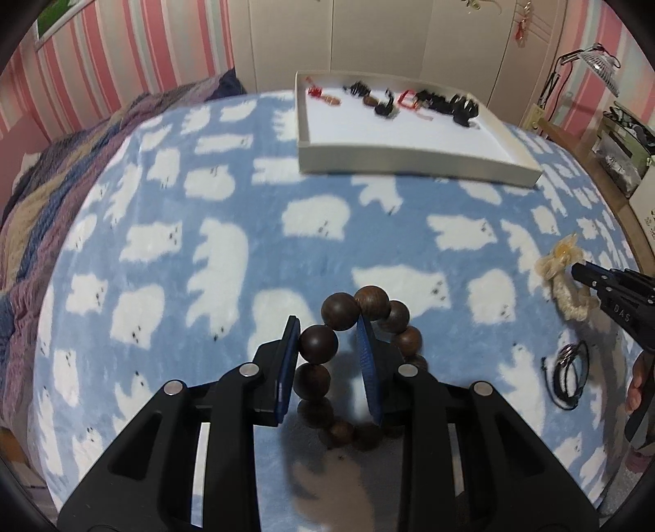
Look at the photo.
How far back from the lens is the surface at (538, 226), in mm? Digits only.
228
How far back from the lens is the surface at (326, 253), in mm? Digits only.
193
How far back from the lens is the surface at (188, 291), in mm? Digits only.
170
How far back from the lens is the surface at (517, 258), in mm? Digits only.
202
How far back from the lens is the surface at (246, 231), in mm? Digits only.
200
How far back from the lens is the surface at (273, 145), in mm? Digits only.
260
